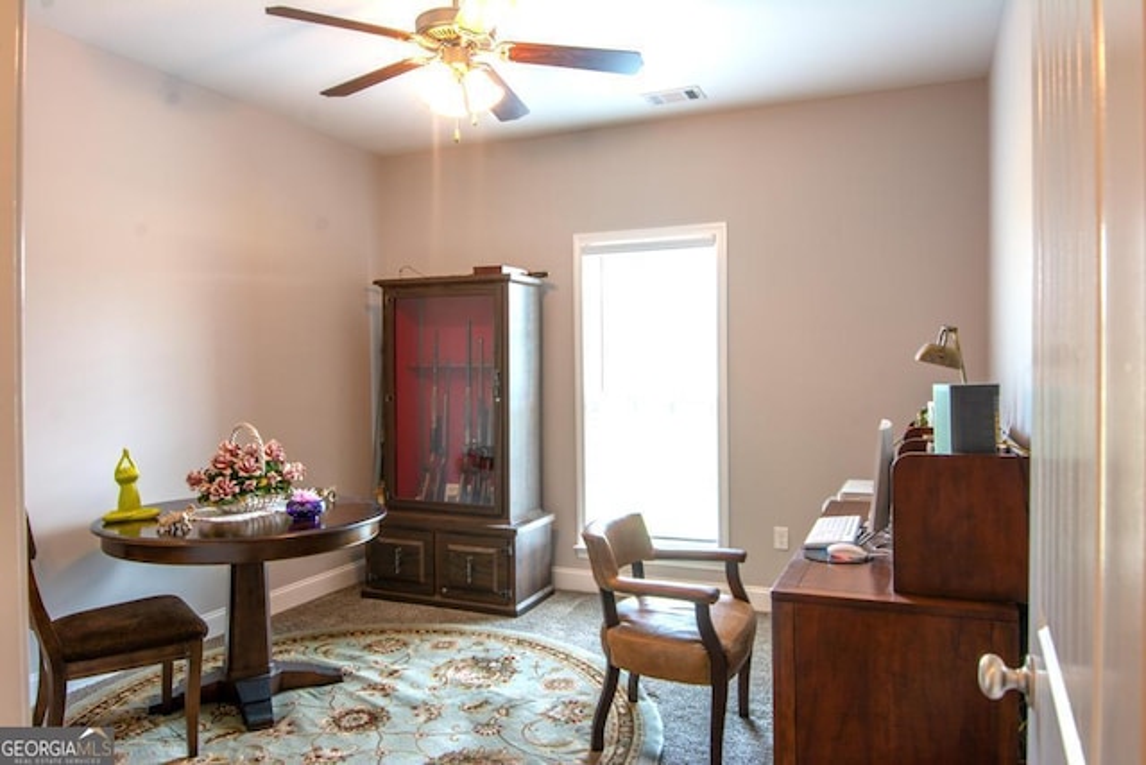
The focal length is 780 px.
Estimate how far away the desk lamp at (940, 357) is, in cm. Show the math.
Edges: (958, 329), (958, 381)
Physical span ≈ 16.8 cm
Apparent span = 381 - 329 = 52 px
Depth = focal length · physical span / apparent span = 780 · 16.8 / 52 = 252.0 cm
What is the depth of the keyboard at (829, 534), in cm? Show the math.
Edges: (807, 534), (863, 531)
Physical span ≈ 17.2 cm
Apparent span = √((863 - 807)² + (534 - 531)²) = 56 px
Depth = focal length · physical span / apparent span = 780 · 17.2 / 56 = 239.6 cm
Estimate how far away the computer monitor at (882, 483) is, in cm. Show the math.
Edges: (888, 419), (875, 534)
Physical span ≈ 33.2 cm
Apparent span = √((888 - 875)² + (534 - 419)²) = 116 px
Depth = focal length · physical span / apparent span = 780 · 33.2 / 116 = 223.2 cm
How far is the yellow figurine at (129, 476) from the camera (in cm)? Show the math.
Edges: (124, 448), (129, 511)
Physical span ≈ 24.6 cm
Apparent span = √((129 - 124)² + (511 - 448)²) = 63 px
Depth = focal length · physical span / apparent span = 780 · 24.6 / 63 = 304.6 cm
